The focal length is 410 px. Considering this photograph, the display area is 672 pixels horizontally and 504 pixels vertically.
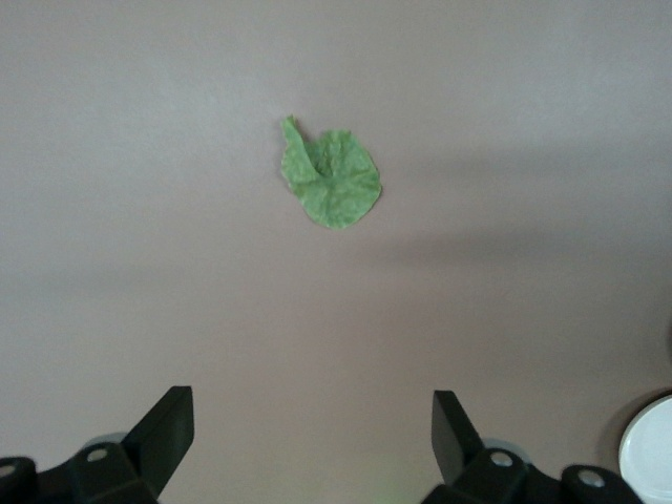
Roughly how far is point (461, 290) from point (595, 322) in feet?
0.63

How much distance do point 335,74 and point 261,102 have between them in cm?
9.2

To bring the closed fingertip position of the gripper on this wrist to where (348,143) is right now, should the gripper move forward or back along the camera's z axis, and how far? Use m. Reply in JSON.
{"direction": "forward", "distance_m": 0.319}

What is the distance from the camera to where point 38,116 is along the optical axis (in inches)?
18.95

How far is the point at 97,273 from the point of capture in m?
0.53

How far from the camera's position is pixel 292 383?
0.57 metres

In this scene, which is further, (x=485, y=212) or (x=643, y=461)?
(x=643, y=461)

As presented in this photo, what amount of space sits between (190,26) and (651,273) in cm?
64.5

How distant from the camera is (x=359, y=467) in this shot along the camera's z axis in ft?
2.00

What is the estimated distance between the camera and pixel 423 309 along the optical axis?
1.777 ft

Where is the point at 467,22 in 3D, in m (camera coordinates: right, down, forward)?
(0.144, -0.262, 0.452)

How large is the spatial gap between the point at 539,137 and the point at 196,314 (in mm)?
488

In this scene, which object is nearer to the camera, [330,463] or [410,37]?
[410,37]

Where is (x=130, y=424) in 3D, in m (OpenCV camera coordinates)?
(-0.307, 0.248, 0.594)

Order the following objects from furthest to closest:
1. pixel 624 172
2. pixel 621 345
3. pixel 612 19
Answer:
pixel 621 345 → pixel 624 172 → pixel 612 19

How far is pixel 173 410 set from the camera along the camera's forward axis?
134 mm

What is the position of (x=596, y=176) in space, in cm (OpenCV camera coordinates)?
(31.6, -9.8, 49.5)

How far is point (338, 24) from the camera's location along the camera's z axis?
45.4 cm

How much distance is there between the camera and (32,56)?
465 millimetres

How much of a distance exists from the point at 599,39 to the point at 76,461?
0.58 metres

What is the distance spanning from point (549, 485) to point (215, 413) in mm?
564

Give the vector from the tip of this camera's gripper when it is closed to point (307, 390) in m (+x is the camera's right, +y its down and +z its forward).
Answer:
(-0.035, 0.127, 0.411)

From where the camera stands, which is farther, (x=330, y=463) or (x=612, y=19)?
(x=330, y=463)

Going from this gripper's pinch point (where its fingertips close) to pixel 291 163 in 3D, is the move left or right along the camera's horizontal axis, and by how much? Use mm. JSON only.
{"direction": "left", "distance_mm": 47}

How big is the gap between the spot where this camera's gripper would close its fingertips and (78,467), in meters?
0.08

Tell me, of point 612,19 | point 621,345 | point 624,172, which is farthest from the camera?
point 621,345

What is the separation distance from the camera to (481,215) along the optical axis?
1.668 ft
